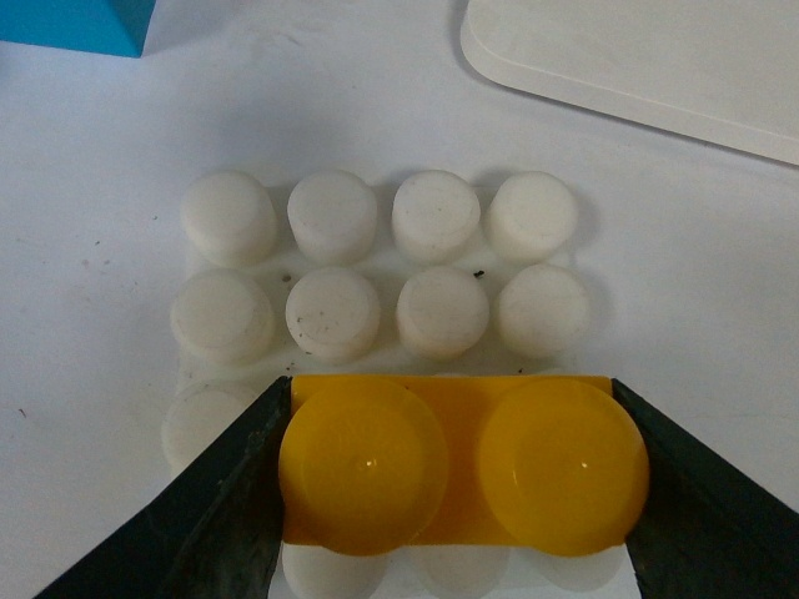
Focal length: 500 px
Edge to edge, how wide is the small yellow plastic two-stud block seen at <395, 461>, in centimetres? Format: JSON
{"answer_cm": 2.8}
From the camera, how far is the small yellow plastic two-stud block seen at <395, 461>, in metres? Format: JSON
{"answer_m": 0.073}
